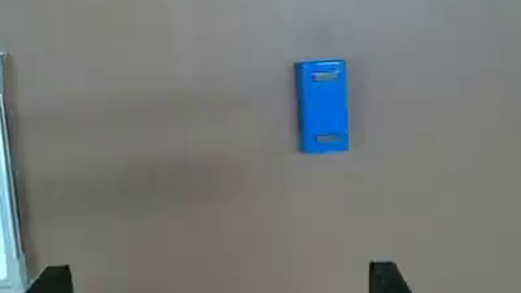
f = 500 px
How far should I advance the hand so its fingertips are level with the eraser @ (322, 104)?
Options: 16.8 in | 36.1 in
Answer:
16.8 in
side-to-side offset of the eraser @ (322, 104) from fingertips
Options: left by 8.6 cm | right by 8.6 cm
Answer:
right by 8.6 cm
